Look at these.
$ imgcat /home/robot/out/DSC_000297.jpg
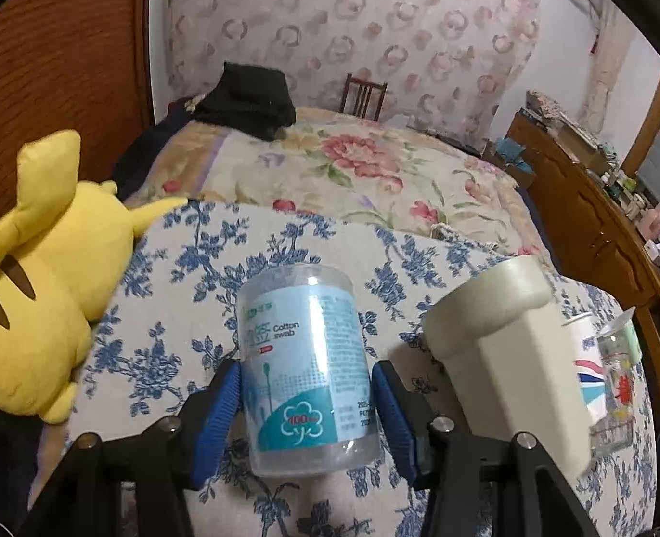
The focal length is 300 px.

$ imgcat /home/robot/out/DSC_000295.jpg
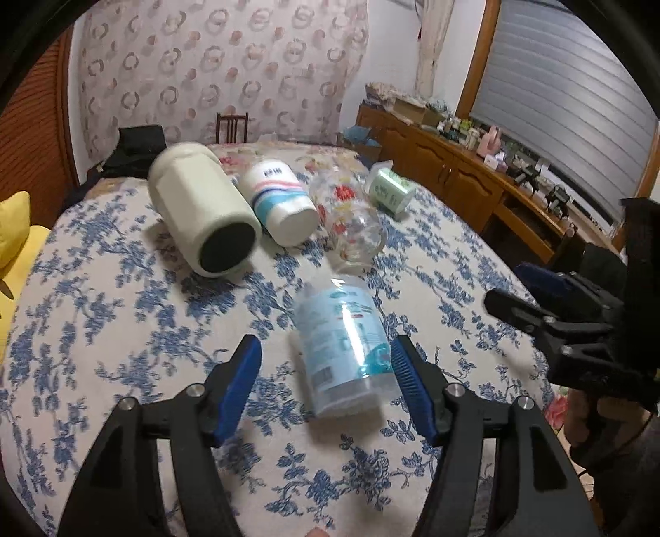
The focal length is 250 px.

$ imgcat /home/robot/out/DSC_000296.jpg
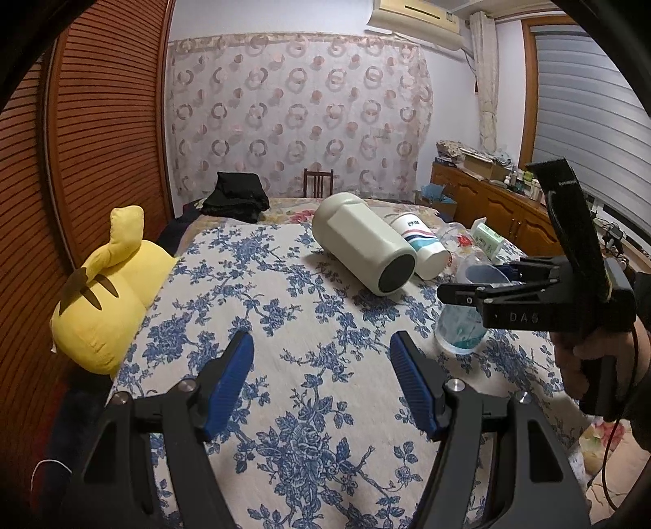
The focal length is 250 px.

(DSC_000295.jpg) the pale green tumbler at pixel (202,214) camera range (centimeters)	16.6
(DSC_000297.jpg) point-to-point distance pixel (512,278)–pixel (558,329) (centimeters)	4.3
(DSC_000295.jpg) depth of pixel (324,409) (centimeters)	11.9
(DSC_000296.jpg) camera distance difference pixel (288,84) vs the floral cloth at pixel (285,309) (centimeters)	128.6
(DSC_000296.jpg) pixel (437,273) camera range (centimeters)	31.8
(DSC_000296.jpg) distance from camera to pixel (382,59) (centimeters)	147.4
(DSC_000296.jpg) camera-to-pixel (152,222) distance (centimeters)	89.8
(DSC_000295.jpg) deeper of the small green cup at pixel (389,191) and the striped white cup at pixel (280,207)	small green cup
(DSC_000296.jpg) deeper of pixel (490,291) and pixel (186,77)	pixel (186,77)
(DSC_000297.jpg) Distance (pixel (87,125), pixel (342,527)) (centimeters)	88.4
